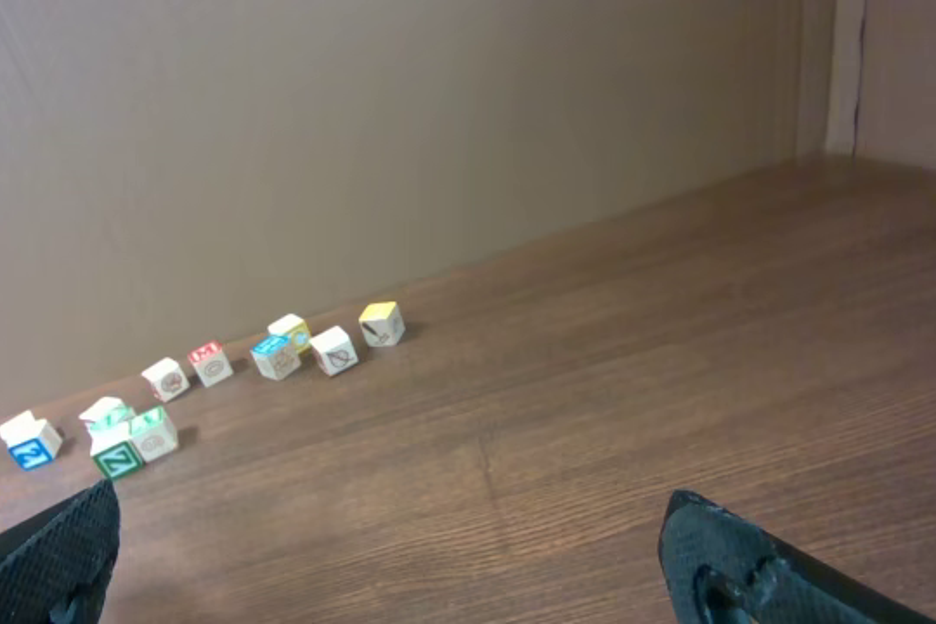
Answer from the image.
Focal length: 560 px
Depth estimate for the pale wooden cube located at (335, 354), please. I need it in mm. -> 506 mm
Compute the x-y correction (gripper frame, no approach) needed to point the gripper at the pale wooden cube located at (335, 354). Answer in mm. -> left 51 mm / down 174 mm
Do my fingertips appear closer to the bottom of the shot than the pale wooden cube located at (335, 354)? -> yes
